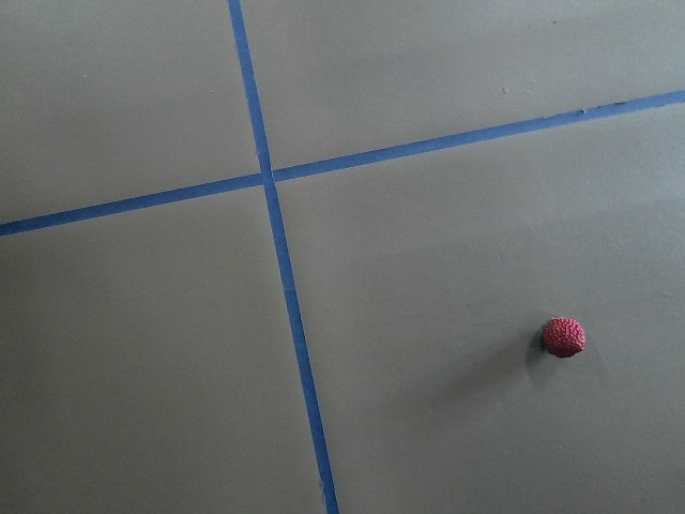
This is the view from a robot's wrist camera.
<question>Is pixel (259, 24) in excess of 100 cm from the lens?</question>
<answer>No</answer>
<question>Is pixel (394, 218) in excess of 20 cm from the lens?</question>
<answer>Yes</answer>
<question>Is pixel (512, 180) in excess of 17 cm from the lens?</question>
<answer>Yes</answer>
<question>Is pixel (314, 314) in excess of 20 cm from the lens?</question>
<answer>Yes</answer>
